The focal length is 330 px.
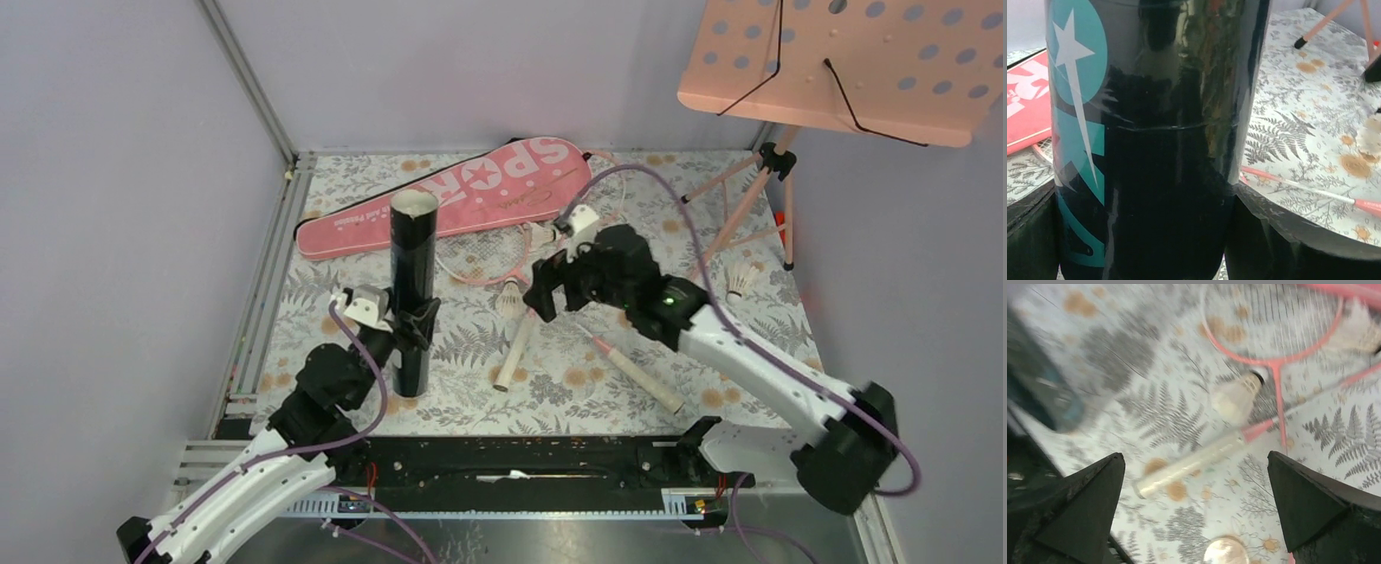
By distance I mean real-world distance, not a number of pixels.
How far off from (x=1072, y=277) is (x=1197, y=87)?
0.080 m

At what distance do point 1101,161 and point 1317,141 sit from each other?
502 mm

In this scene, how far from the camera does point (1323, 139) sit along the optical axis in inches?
21.46

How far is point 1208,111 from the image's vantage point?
85 mm

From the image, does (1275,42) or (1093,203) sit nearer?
(1093,203)

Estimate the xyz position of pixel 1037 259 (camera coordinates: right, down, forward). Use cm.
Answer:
(-5.1, 4.0, 10.1)

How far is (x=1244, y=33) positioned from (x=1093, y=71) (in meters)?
0.038

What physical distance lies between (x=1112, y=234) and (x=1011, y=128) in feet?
1.291

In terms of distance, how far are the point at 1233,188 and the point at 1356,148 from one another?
0.496 meters

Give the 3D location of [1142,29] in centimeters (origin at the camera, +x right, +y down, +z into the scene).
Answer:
(-1.2, -2.5, 7.3)

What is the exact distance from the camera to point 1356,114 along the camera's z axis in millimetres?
608

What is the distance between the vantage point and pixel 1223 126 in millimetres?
90

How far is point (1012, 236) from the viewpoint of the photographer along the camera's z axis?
0.082 m

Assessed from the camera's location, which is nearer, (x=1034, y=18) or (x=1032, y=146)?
(x=1032, y=146)

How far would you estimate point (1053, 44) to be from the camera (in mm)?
82

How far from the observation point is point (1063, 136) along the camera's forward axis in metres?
0.090

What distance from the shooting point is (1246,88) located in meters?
0.092

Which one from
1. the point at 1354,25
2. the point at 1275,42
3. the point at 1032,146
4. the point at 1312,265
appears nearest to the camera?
the point at 1312,265

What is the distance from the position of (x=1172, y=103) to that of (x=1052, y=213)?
0.068 metres

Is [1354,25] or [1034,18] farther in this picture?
[1354,25]

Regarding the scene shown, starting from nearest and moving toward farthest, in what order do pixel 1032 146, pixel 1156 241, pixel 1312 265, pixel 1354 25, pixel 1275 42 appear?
pixel 1312 265
pixel 1156 241
pixel 1032 146
pixel 1275 42
pixel 1354 25

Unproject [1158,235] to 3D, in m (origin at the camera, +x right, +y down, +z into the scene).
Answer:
(-0.010, 0.028, 0.094)

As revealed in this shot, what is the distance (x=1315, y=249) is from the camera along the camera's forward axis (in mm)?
74
